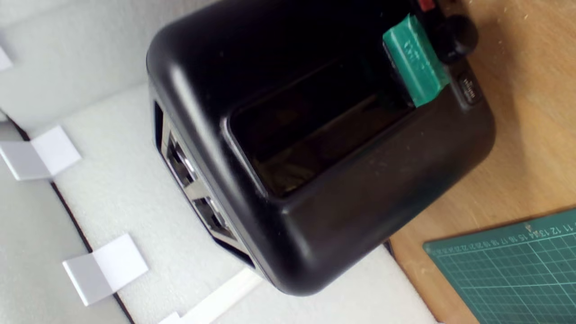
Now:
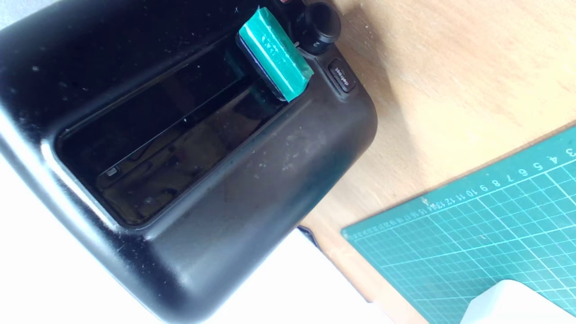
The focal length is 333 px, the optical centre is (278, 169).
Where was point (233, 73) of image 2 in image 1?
[367, 75]
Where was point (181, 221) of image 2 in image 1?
[310, 202]
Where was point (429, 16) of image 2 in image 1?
[566, 43]
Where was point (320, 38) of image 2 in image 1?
[457, 49]
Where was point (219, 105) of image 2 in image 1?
[353, 104]
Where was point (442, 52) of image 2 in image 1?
[574, 79]
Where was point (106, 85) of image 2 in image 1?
[267, 77]
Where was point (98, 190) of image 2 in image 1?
[255, 164]
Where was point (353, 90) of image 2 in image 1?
[478, 103]
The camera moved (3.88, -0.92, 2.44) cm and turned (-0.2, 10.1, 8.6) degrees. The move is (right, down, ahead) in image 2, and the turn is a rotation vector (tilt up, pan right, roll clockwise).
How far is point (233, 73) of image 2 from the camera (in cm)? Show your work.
Same point in image 1: (367, 75)
Lens distortion: small
Corrected for the turn = (367, 75) rotated by (0.2, -10.1, -8.6) degrees = (292, 69)
Parallax in x = 292 − 233 = 59 px
Pixels from centre = 292 − 278 = 14 px
Depth = (focal length × move right − pixels from centre × move ahead) / parallax = (333 × 3.88 − 14 × 2.44) / 59 = (1292.04 − 34.16) / 59 = 1257.88 / 59 = 21.3 cm
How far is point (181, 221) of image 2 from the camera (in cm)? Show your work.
Same point in image 1: (310, 202)
Lens distortion: small
Corrected for the turn = (310, 202) rotated by (0.2, -10.1, -8.6) degrees = (256, 200)
Parallax in x = 256 − 181 = 75 px
Pixels from centre = 256 − 278 = -22 px
Depth = (focal length × move right − pixels from centre × move ahead) / parallax = (333 × 3.88 − (-22) × 2.44) / 75 = (1292.04 − (-53.68)) / 75 = 1345.72 / 75 = 17.9 cm
